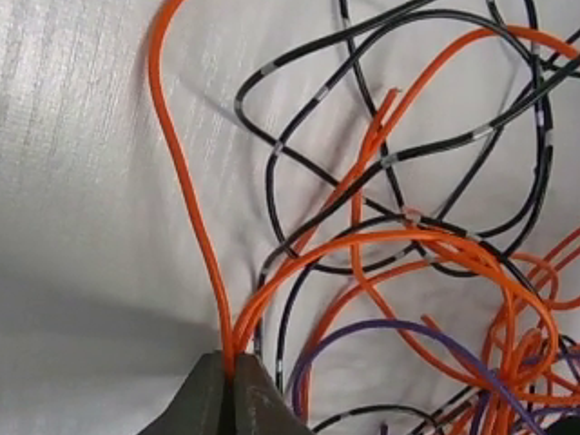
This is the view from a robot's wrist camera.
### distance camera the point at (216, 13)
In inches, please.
5.1 in from the camera.

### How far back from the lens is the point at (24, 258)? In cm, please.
Maybe 11.8 cm.

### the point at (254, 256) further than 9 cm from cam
Yes

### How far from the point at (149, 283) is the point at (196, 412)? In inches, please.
About 1.5 in, straight-line.

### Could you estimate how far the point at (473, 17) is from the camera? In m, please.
The depth is 0.163 m.

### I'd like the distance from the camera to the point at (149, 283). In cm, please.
13.5 cm or so.

